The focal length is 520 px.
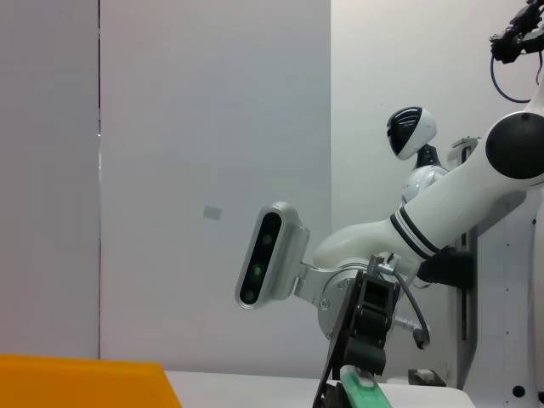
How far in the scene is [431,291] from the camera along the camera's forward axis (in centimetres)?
233.1

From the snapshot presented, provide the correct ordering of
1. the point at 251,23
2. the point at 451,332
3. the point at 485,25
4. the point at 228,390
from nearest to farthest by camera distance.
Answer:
1. the point at 228,390
2. the point at 251,23
3. the point at 451,332
4. the point at 485,25

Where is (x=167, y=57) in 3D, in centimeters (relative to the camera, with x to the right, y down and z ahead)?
(-16.9, -25.6, 89.3)

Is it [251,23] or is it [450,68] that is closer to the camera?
[251,23]

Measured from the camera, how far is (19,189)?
0.87m

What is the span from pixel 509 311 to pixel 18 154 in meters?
1.80

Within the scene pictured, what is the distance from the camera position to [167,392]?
49.7 cm

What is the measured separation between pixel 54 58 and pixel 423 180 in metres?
1.47

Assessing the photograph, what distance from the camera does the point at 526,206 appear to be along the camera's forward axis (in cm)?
198.4

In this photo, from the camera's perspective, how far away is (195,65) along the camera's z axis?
889 mm

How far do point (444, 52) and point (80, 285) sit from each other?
211.9 cm

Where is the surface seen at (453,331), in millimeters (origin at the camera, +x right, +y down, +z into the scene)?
(729, 492, 2043)

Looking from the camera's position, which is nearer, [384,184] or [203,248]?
[203,248]

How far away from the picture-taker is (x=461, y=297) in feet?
6.55

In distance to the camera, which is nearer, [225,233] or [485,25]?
[225,233]

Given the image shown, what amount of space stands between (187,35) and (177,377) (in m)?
0.57

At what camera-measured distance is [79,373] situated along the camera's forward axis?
0.51 meters

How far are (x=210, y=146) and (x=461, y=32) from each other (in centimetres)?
196.7

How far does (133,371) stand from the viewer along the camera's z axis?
19.70 inches

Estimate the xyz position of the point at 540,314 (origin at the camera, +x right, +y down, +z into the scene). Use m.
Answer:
(1.031, 0.408, 1.973)

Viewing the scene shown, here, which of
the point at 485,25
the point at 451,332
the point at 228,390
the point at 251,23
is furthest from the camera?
the point at 485,25

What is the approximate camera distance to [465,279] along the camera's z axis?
6.520 feet

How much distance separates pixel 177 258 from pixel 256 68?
35.2cm
